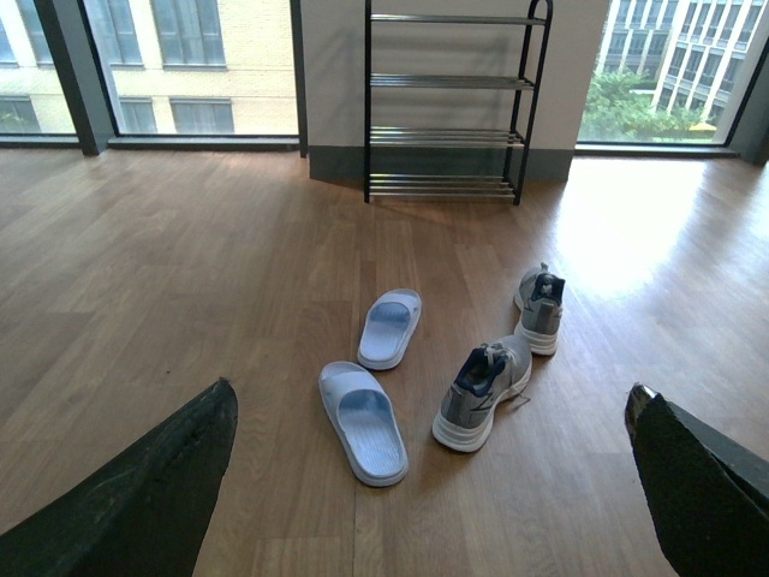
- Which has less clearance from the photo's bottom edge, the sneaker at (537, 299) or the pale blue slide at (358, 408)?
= the pale blue slide
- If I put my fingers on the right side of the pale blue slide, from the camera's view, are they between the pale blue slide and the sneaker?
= yes
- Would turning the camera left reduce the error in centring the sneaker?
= no
